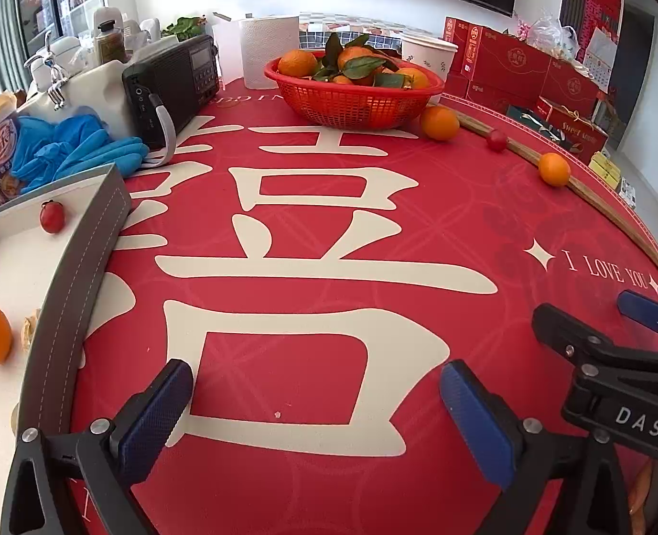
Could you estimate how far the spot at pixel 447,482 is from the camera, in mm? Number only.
83
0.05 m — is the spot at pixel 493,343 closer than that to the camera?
no
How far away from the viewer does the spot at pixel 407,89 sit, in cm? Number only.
18.4
